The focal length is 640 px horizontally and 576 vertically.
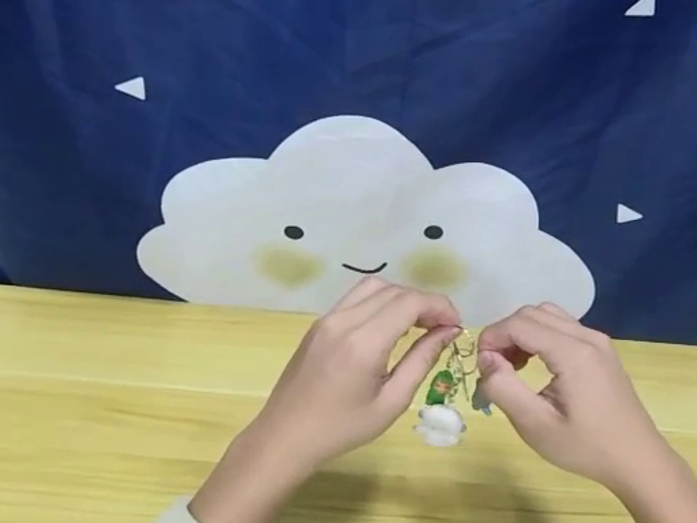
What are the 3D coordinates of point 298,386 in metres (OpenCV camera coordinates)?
(-0.027, 0.077, 0.354)

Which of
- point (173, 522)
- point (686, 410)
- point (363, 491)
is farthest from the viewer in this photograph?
point (686, 410)

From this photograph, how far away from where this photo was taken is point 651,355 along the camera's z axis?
64.4cm

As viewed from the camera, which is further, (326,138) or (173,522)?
(326,138)

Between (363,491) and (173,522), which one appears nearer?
(173,522)

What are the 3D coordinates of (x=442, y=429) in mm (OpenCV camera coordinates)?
(64, 126, 424)

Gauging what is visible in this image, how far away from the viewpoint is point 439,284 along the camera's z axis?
0.65m

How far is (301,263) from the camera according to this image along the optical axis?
64.0cm

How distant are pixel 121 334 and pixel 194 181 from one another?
213mm

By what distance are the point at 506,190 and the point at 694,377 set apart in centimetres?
29.5

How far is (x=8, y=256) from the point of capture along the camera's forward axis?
0.71 metres

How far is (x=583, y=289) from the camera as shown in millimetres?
628

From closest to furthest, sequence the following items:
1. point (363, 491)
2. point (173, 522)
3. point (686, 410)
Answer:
1. point (173, 522)
2. point (363, 491)
3. point (686, 410)

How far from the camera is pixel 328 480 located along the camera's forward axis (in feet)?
1.74

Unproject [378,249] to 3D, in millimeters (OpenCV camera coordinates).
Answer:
(31, -13, 632)

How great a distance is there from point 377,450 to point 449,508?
0.09 metres

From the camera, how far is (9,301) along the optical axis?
708mm

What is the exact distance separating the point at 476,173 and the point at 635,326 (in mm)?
292

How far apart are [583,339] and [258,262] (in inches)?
14.92

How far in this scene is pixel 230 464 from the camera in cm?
36.0

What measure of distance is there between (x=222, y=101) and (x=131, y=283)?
10.59 inches

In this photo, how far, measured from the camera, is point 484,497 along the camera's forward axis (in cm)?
51.1
